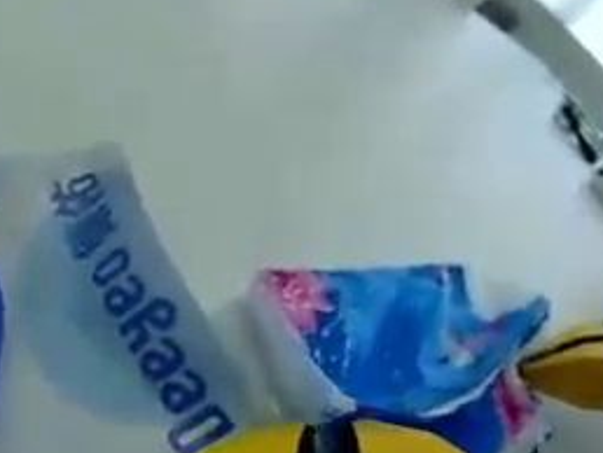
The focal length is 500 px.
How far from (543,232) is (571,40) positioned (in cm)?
209.5

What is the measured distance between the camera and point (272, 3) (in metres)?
0.365

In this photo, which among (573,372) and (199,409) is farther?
(573,372)

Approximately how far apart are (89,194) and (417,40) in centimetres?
51.6

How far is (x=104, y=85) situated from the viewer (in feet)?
0.642

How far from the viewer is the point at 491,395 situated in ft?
0.629

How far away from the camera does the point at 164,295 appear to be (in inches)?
4.73

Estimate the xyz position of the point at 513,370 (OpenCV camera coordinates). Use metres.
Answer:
(0.100, 0.069, 0.213)

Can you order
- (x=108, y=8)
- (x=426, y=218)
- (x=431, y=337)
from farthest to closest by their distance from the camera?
(x=426, y=218) > (x=108, y=8) > (x=431, y=337)

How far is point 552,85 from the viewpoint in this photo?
4.094ft

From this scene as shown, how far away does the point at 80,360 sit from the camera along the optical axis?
4.41 inches

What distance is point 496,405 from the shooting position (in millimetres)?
191

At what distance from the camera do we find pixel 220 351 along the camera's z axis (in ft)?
0.382

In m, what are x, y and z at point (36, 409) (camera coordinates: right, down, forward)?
(-0.063, 0.044, 0.100)

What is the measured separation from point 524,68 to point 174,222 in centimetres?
109.2

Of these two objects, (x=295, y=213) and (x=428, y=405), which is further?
(x=295, y=213)

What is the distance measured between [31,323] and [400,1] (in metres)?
0.707

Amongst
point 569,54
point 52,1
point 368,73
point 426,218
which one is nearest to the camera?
point 52,1

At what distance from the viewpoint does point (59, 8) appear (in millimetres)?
210

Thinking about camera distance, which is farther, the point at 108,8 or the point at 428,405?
the point at 108,8

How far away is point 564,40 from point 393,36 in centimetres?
199.9

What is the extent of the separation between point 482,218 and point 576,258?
15.4 centimetres

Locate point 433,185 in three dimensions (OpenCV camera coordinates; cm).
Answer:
(8.7, -2.7, 31.7)
